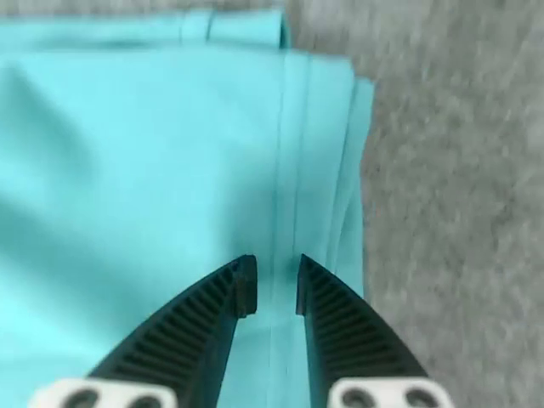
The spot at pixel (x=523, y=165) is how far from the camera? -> 13.5 cm
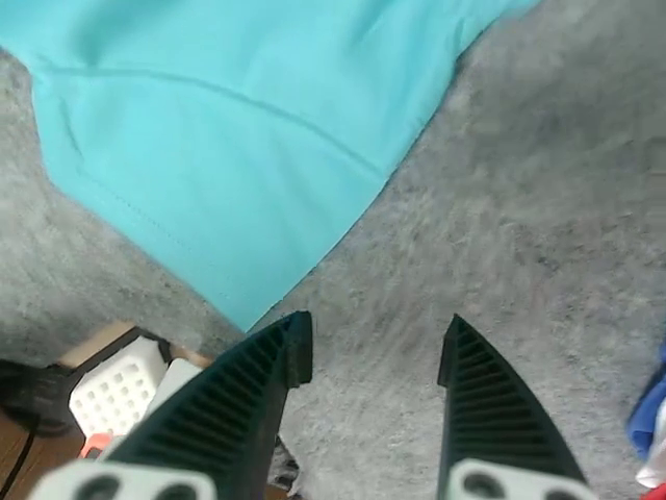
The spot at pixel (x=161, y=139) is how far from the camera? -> 19.1 cm
